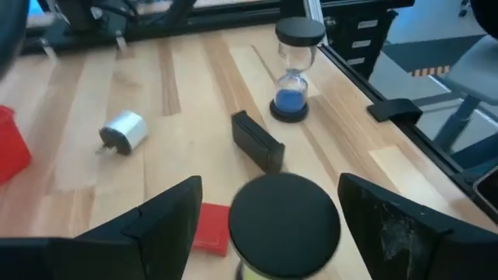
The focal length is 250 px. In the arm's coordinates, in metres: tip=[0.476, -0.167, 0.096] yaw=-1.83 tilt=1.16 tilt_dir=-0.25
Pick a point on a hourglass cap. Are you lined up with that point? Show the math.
Hourglass cap: pixel (284, 214)
Where the gripper would land if lowered vertically: (273, 186)
Gap right in the image ≈ 0.003 m
Gap up in the image ≈ -0.015 m
Image right, in the arm's axes = (cos(yaw), sin(yaw)) = (cos(-1.83), sin(-1.83)) = (-0.256, -0.967)
Image up, in the arm's axes = (-sin(yaw), cos(yaw)) = (0.967, -0.256)
Move = gap right × image right + gap up × image up = 0.003 × (-0.256, -0.967) + (-0.015) × (0.967, -0.256) = (-0.015, 0.001) m
Goal = tip + move = (0.476, -0.167) + (-0.015, 0.001) = (0.461, -0.166) m
Length of the move = √((-0.015)² + 0.001²) = 0.015 m
Lined up (within 0.02 m)? 0.015 < 0.02, so yes
